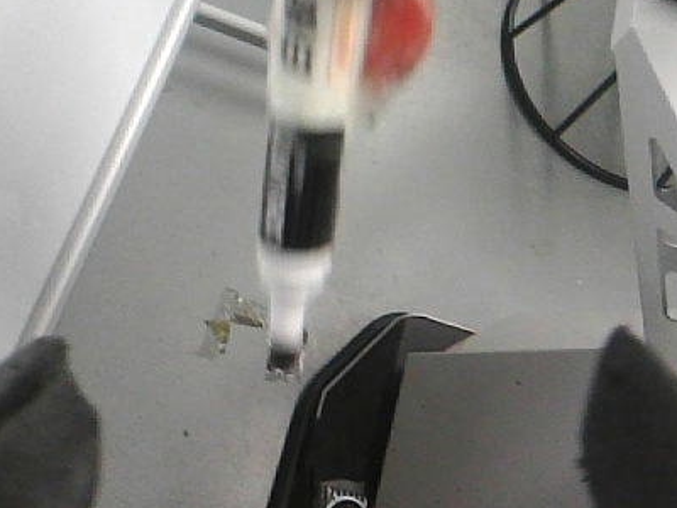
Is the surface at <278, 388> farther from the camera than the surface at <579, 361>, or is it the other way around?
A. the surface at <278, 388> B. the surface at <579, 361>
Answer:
A
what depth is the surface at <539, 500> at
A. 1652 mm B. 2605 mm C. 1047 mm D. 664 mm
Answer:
D
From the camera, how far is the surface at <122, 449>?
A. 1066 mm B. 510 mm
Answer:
A
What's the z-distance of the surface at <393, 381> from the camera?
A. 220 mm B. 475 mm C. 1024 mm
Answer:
C
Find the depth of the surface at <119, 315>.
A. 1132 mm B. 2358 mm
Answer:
A
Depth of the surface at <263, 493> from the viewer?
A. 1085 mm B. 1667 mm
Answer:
A
